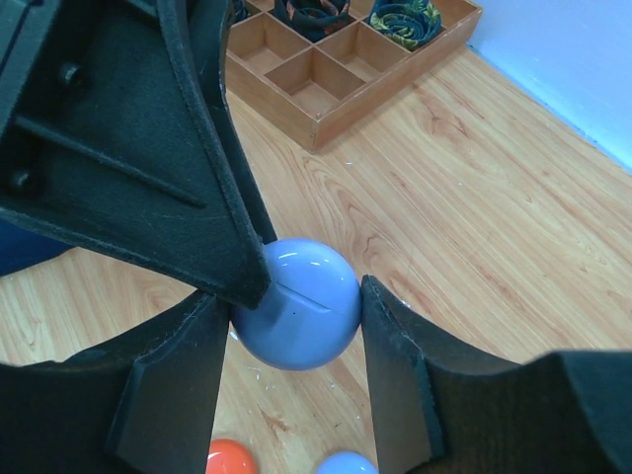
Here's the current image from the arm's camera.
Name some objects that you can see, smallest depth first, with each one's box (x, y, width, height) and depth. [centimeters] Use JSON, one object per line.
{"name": "wooden compartment box", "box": [226, 0, 256, 151], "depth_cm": 46.7}
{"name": "rolled patterned tie", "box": [366, 0, 75, 51], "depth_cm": 49.9}

